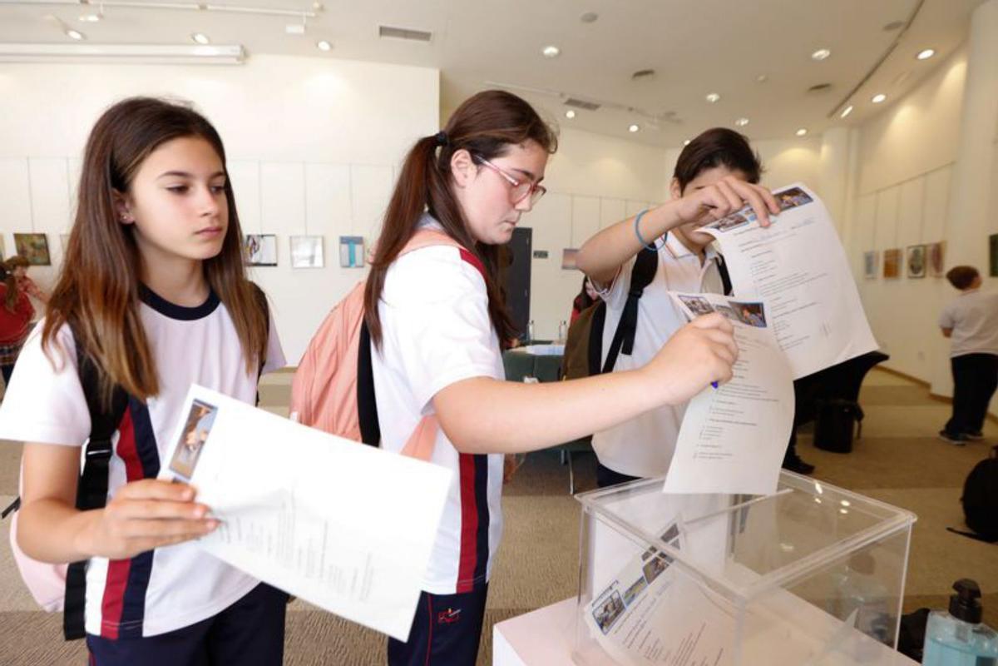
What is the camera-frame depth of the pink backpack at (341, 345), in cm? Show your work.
Edges: (430, 229), (405, 455)
True size across the line of sight ≈ 38.1 cm
Apparent size = √((430 - 405)² + (455 - 229)²) = 227 px
Focal length ≈ 500 px
Depth = focal length · true size / apparent size = 500 · 38.1 / 227 = 83.9 cm
